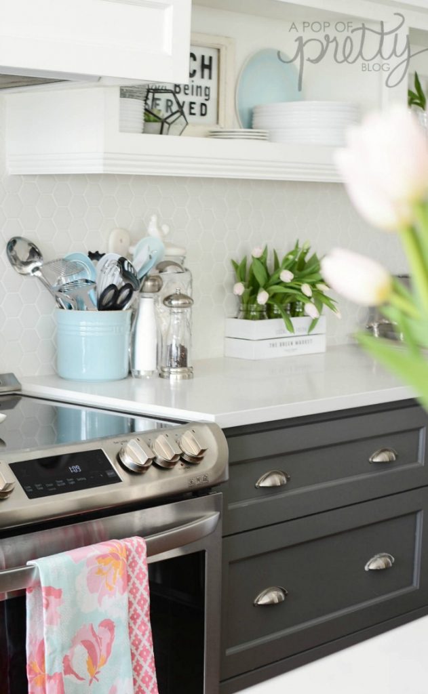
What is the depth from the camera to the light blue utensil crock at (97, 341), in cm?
238.9
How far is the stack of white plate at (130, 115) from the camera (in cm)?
236.5
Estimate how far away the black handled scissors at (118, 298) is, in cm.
237.5
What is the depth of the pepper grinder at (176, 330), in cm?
248.6
